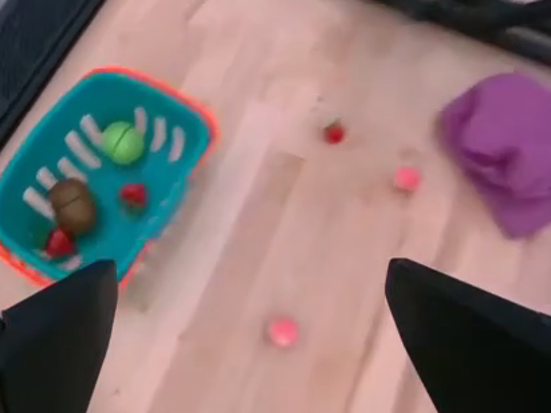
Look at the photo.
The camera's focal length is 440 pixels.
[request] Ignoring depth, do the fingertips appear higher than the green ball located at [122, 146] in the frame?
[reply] no
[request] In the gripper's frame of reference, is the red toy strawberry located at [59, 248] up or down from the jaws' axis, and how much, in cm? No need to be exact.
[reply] down: 15 centimeters
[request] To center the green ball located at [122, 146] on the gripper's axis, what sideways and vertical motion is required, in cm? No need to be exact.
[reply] left: 12 centimeters, down: 5 centimeters
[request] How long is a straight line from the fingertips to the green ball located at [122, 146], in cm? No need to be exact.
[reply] about 42 centimeters
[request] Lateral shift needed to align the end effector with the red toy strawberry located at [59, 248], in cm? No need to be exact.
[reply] left: 18 centimeters
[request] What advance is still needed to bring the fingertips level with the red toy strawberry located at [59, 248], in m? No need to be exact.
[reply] about 0.33 meters
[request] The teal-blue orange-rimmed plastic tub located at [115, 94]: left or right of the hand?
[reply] left
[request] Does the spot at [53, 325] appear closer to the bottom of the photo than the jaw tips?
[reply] yes
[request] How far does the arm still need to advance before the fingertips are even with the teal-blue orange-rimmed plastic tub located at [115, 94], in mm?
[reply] about 403 millimeters
